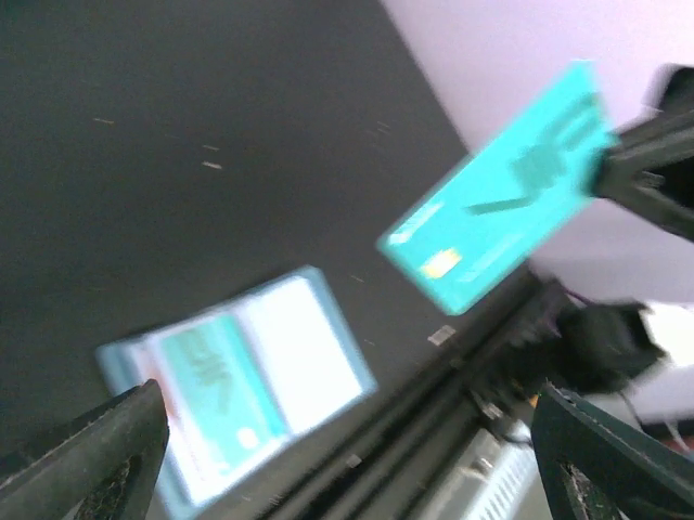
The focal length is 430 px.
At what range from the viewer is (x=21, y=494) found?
0.056m

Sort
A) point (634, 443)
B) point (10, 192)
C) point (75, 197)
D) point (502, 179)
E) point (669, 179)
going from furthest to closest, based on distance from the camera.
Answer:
1. point (75, 197)
2. point (10, 192)
3. point (669, 179)
4. point (502, 179)
5. point (634, 443)

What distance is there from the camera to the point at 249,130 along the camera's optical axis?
38.4 centimetres

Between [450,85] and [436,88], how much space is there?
2.8 cm

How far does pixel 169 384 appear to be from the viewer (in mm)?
236

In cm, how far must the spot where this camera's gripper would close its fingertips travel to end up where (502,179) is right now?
9.5

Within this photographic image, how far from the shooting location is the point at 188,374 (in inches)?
9.63

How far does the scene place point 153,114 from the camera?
12.65 inches

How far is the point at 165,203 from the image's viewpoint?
0.297 meters

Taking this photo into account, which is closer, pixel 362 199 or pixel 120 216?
pixel 120 216

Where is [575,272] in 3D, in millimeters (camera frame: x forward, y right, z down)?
(722, 388, 16)

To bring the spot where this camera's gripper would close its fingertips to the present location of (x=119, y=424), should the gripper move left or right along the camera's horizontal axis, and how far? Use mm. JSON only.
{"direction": "left", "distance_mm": 42}

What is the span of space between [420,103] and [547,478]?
0.648m

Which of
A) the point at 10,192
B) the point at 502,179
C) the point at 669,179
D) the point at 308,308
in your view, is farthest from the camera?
the point at 308,308

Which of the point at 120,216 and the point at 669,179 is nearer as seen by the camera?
the point at 669,179

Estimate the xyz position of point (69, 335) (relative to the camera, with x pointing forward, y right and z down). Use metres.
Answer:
(0.227, -0.150, 0.039)

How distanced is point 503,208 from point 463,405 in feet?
1.053

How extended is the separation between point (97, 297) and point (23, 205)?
0.065 metres

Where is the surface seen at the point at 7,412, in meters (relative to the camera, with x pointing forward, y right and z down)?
(0.197, -0.160, 0.070)

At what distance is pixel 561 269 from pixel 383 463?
55.0 centimetres

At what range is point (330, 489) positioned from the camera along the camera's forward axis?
30.1cm

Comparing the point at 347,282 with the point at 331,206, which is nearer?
the point at 347,282

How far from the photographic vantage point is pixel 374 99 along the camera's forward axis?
0.570 meters

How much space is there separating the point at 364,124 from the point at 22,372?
42.9 cm

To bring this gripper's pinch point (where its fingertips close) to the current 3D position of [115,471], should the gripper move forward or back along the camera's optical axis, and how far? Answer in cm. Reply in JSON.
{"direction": "back", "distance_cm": 1.7}

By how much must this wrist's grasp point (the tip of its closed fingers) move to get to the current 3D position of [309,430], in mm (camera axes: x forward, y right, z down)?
(205, -28, 86)

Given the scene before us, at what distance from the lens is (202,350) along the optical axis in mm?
256
